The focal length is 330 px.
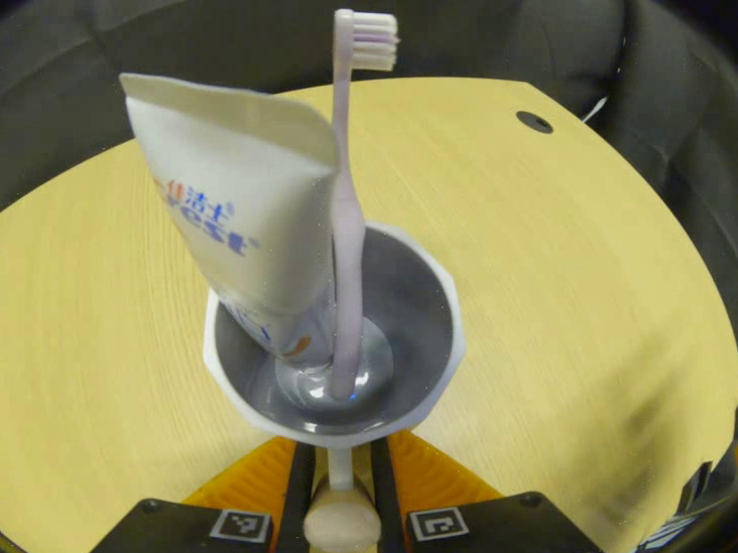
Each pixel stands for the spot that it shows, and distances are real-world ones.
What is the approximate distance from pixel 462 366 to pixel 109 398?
0.241 meters

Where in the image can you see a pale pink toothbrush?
(347, 222)

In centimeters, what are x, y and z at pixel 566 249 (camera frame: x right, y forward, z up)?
(16.7, 23.5, 2.8)

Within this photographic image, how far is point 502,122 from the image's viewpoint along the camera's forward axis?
308mm

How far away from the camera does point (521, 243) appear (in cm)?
23.3

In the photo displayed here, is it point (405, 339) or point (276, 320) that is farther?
point (405, 339)

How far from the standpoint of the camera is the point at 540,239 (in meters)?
0.237

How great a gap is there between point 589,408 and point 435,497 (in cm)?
18.0

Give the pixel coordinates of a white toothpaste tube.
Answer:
(241, 201)

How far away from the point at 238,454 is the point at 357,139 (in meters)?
0.294

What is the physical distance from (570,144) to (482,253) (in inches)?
9.70

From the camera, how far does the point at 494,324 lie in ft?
0.662

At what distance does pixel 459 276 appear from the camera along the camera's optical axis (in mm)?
215

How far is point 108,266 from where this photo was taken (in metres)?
0.197

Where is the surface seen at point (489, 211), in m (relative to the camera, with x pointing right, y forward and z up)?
(0.098, 0.244, 0.060)

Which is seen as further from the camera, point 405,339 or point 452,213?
point 452,213

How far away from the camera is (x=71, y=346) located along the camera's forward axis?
0.545 feet

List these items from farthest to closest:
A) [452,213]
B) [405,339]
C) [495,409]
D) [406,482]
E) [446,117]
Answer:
[446,117] → [452,213] → [495,409] → [405,339] → [406,482]

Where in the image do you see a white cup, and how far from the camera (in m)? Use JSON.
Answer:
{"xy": [414, 322], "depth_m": 0.130}

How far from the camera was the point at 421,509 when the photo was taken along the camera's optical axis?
0.071m

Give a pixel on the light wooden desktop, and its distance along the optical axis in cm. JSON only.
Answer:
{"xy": [573, 282], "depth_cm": 22.2}
